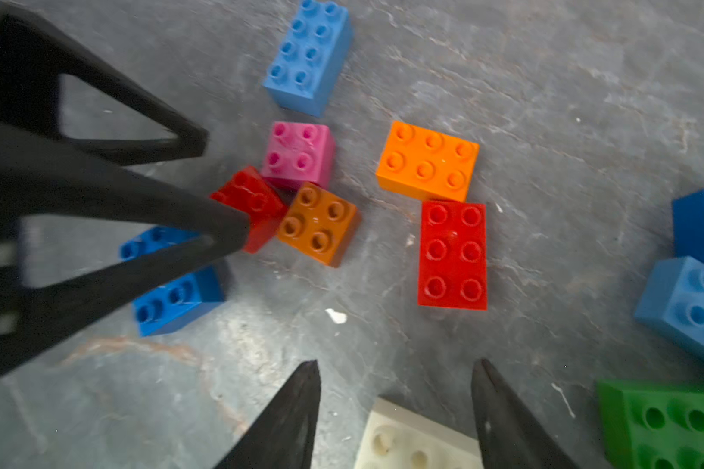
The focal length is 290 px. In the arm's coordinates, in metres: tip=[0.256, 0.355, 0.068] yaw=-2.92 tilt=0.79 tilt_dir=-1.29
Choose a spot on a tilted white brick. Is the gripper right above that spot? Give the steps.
Tilted white brick: at (414, 435)
Going straight down, the gripper lands at: (403, 353)
Gap right in the image ≈ 0.005 m
Gap up in the image ≈ -0.027 m
Image right, in the arm's axes = (cos(yaw), sin(yaw)) = (cos(-2.92), sin(-2.92)) = (-0.976, -0.220)
Image up, in the arm's axes = (-sin(yaw), cos(yaw)) = (0.220, -0.976)
Move = gap right × image right + gap up × image up = 0.005 × (-0.976, -0.220) + (-0.027) × (0.220, -0.976) = (-0.011, 0.025) m
New position = tip + move = (0.256, 0.355) + (-0.011, 0.025) = (0.245, 0.380) m
Length of the move = √((-0.011)² + 0.025²) = 0.027 m
Lined up (within 0.02 m)? 0.027 ≥ 0.02, so no
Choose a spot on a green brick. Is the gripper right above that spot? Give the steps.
Green brick: at (701, 427)
Going straight down, the gripper lands at: (403, 353)
Gap right in the image ≈ 0.118 m
Gap up in the image ≈ -0.021 m
Image right, in the arm's axes = (cos(yaw), sin(yaw)) = (cos(-2.92), sin(-2.92)) = (-0.976, -0.220)
Image up, in the arm's axes = (-sin(yaw), cos(yaw)) = (0.220, -0.976)
Move = gap right × image right + gap up × image up = 0.118 × (-0.976, -0.220) + (-0.021) × (0.220, -0.976) = (-0.120, -0.005) m
New position = tip + move = (0.256, 0.355) + (-0.120, -0.005) = (0.136, 0.350) m
Length of the move = √((-0.120)² + (-0.005)²) = 0.120 m
Lined up (within 0.02 m)? 0.120 ≥ 0.02, so no
